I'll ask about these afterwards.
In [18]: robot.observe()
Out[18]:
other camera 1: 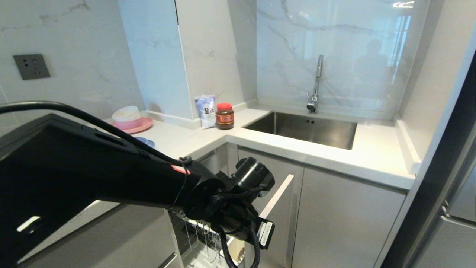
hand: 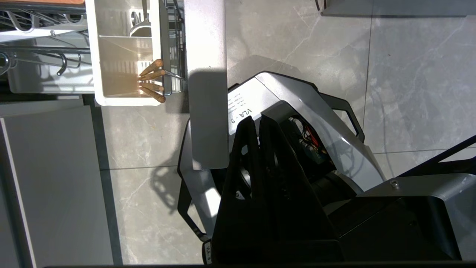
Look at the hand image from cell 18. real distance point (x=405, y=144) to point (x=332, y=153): 553 mm
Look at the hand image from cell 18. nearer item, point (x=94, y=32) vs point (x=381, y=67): point (x=94, y=32)
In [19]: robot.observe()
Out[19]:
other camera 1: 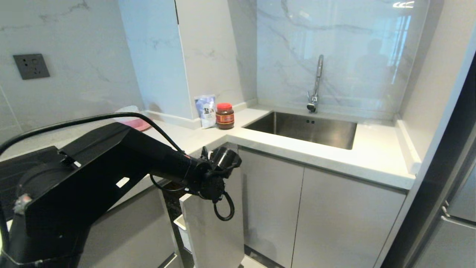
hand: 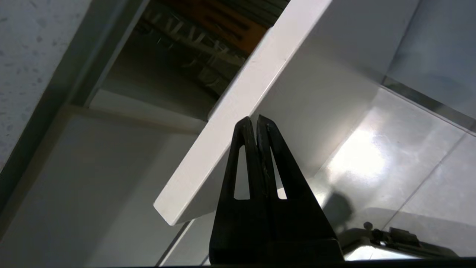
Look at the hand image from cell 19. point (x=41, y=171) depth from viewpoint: 209 mm
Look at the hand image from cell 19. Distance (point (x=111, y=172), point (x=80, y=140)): 61 mm
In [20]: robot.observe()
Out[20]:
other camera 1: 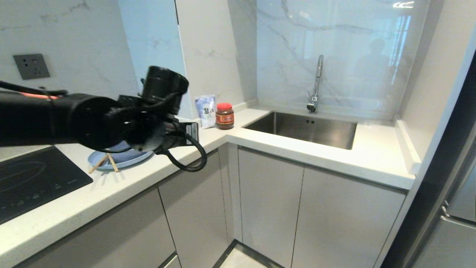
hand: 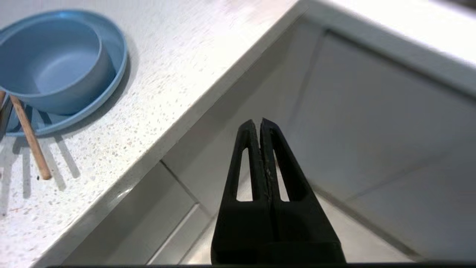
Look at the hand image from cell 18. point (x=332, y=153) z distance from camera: 674 mm
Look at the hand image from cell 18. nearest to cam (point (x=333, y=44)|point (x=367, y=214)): point (x=367, y=214)
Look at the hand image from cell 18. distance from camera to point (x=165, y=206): 945 mm
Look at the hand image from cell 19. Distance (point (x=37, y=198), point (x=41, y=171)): 31 mm
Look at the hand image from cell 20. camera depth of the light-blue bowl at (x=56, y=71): 324 mm
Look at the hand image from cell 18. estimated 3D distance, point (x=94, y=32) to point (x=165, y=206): 776 mm
